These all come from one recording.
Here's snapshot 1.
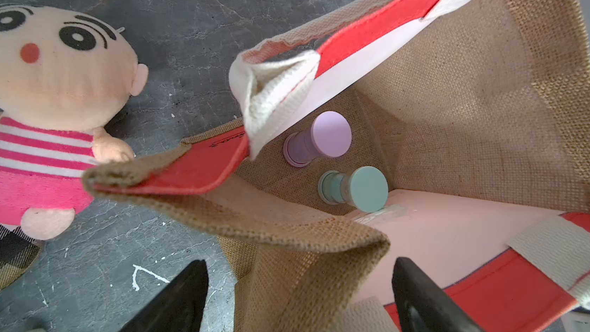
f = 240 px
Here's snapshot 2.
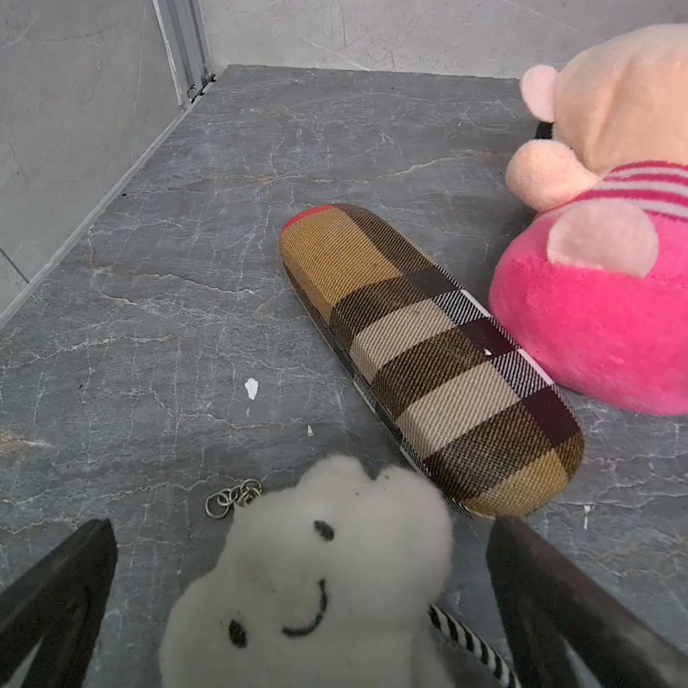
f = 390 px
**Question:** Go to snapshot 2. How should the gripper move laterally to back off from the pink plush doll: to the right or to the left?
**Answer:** Left.

